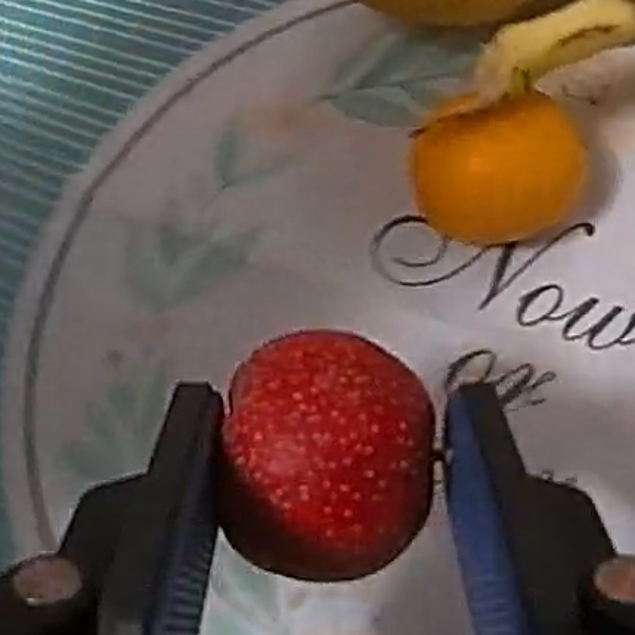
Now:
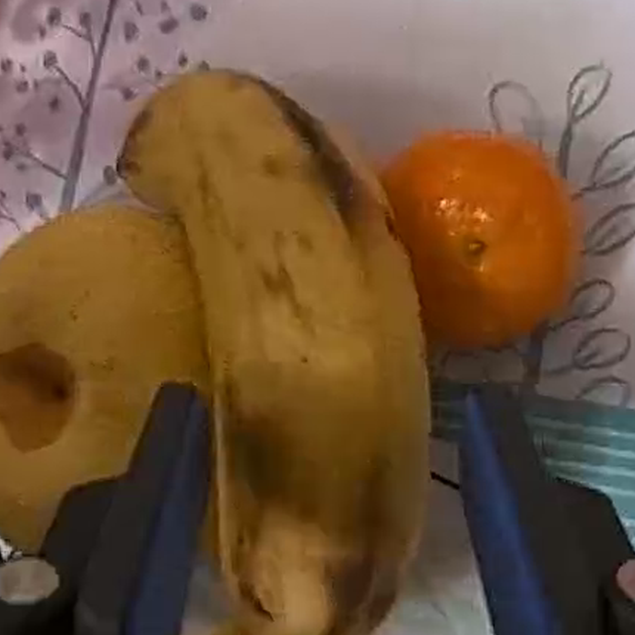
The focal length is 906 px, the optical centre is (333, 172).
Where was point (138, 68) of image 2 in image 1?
out of view
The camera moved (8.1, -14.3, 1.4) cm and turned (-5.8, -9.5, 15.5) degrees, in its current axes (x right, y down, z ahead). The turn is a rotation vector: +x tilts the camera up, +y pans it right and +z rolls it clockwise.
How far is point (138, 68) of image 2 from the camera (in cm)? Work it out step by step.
In image 1: out of view, so can't triangulate
Depth by eye ≈ 24.0 cm
